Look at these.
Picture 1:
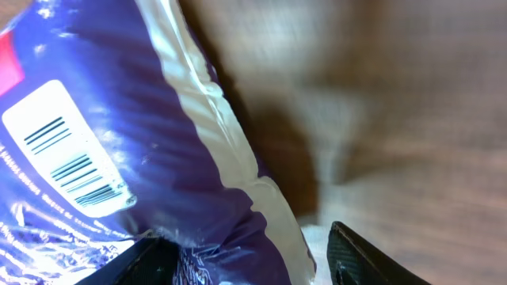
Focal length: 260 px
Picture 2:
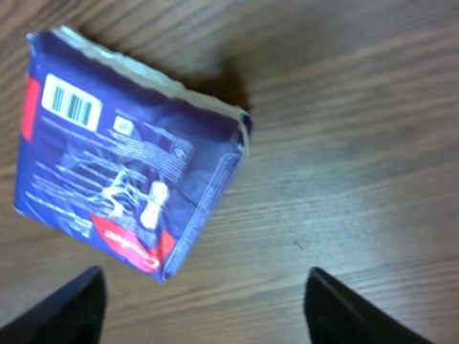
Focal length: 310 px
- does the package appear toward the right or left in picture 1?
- Left.
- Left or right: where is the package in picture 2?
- Left.
